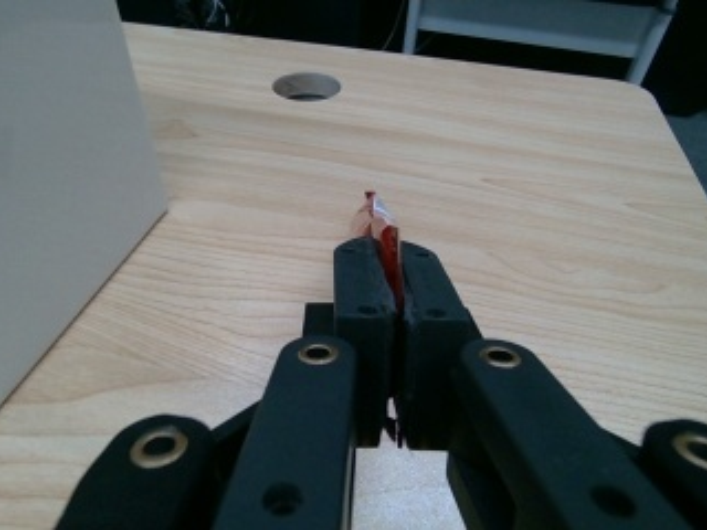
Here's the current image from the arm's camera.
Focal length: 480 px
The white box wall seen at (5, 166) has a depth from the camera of 0.141 m.
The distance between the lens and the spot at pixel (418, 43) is 1.713 m.
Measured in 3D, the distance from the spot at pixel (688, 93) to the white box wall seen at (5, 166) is 2.228 m.
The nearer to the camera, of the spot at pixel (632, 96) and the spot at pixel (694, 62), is the spot at pixel (632, 96).
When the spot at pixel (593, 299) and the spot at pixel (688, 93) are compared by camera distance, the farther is the spot at pixel (688, 93).
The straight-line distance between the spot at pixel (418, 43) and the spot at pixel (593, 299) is 1.713 m.
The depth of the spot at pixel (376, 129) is 0.306 m.
